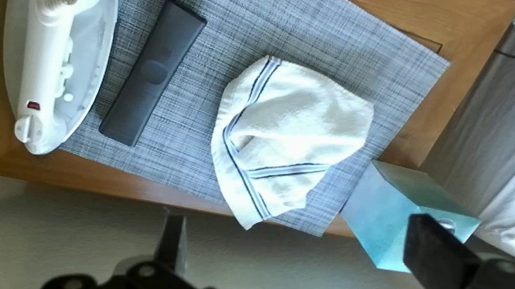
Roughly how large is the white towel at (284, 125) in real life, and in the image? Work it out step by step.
Real size ≈ 21.7 cm
Edge pixels: (222, 192), (329, 79)
Size in the image = √((329 − 222)² + (192 − 79)²) = 156 px
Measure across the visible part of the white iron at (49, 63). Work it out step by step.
Real size ≈ 11.0 cm
Edge pixels: (3, 63), (106, 63)
Size in the image = 106 − 3 = 103 px
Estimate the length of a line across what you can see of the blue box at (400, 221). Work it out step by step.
Real size ≈ 15.6 cm
Edge pixels: (371, 257), (435, 182)
Size in the image = √((435 − 371)² + (257 − 182)²) = 99 px
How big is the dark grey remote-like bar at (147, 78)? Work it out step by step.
Real size ≈ 18.8 cm
Edge pixels: (113, 139), (187, 9)
Size in the image = √((187 − 113)² + (139 − 9)²) = 150 px
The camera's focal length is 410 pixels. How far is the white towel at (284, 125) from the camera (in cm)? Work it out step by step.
Distance from the camera = focal length × real size ÷ size in the image = 410 × 21.7 ÷ 156 = 57.0 cm
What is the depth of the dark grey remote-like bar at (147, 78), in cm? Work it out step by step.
Distance from the camera = focal length × real size ÷ size in the image = 410 × 18.8 ÷ 150 = 51.4 cm
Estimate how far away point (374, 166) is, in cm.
63.6
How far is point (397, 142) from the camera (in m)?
0.640
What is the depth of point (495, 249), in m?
0.879
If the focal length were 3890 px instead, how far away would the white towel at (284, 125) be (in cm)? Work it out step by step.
Distance from the camera = focal length × real size ÷ size in the image = 3890 × 21.7 ÷ 156 = 541.1 cm
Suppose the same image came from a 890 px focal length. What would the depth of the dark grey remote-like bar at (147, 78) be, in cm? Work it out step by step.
Distance from the camera = focal length × real size ÷ size in the image = 890 × 18.8 ÷ 150 = 111.5 cm
